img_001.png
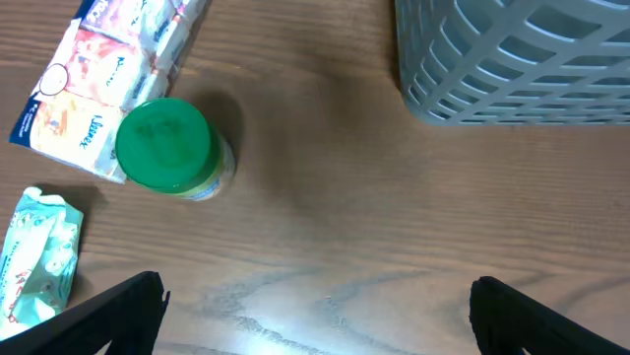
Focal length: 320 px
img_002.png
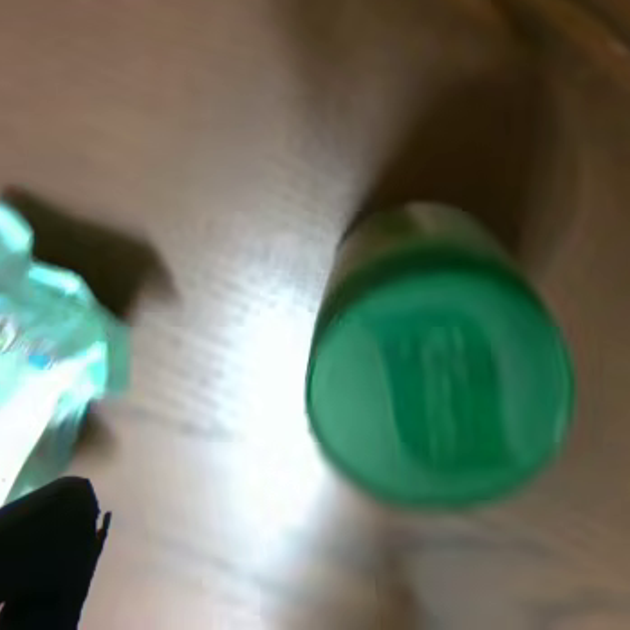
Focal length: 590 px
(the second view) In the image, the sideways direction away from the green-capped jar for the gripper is left.
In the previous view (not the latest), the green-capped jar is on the left.
